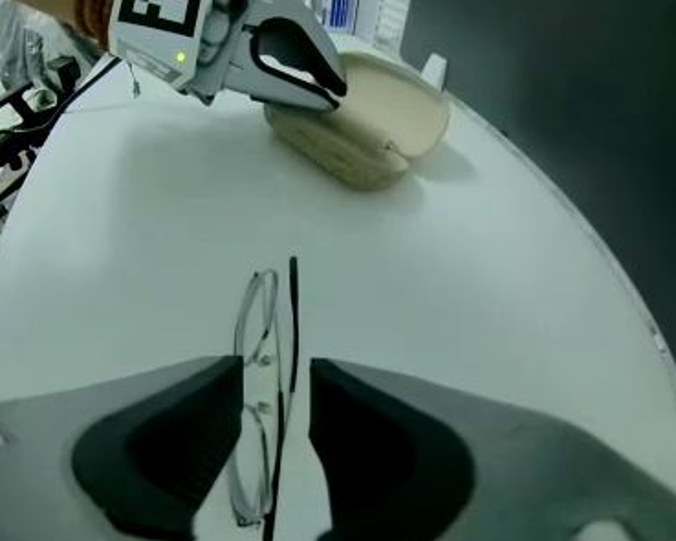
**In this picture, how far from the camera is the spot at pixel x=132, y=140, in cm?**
Roughly 22.1 cm from the viewpoint.

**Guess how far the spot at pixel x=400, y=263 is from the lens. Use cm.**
I'd estimate 21.7 cm.

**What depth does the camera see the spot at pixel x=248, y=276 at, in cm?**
18.5 cm from the camera.

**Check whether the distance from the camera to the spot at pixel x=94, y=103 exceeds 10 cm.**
yep

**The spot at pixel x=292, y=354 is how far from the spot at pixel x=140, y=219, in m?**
Roughly 0.158 m in a straight line.

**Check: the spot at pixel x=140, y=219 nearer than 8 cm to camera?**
nope

